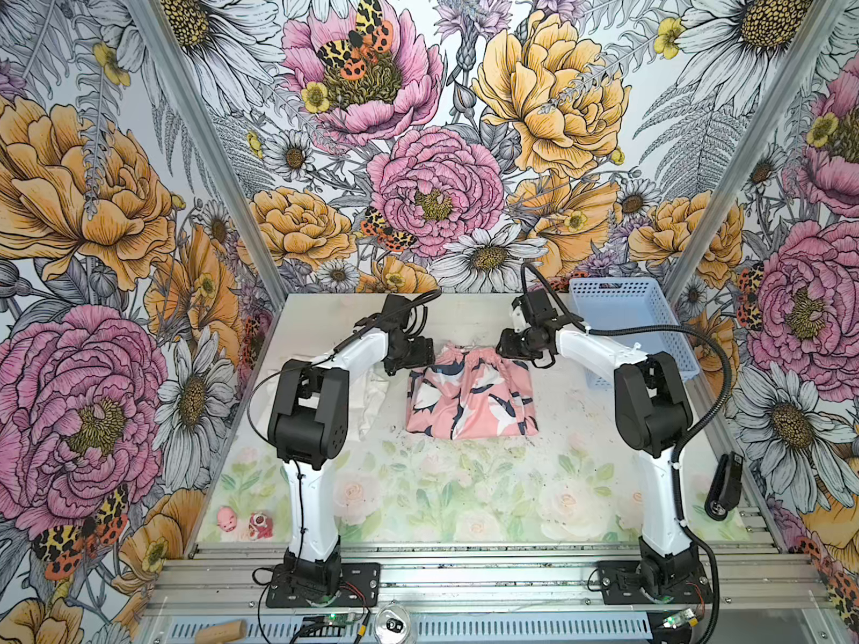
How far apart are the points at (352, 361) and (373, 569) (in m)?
0.430
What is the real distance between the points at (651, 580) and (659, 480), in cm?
19.6
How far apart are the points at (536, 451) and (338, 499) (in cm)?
44.4
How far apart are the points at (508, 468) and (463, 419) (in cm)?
14.5
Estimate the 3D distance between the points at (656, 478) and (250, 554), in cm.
77.0
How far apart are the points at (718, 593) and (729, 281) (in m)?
0.695
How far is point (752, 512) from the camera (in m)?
0.865
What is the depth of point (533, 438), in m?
0.945
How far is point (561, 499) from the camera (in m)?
0.856
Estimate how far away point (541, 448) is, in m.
0.932
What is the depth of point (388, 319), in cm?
83.0
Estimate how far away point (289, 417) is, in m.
0.558
